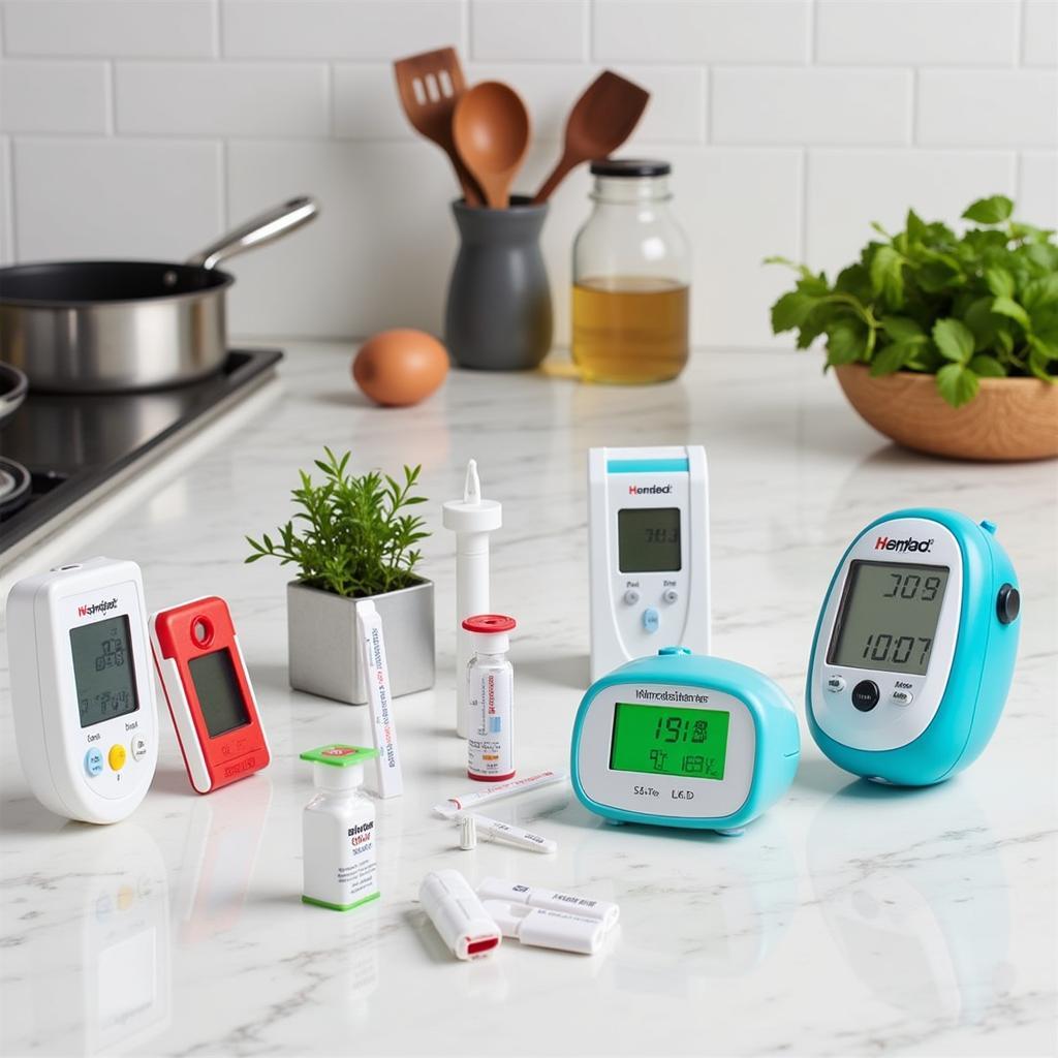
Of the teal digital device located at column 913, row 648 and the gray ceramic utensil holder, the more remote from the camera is the gray ceramic utensil holder.
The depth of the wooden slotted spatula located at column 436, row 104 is 1.77 metres.
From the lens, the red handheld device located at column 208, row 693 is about 1.11 metres away.
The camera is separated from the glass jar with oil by 1.72 metres.
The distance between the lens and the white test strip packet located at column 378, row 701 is 1.10 metres.
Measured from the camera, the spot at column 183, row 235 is 1.87 metres away.
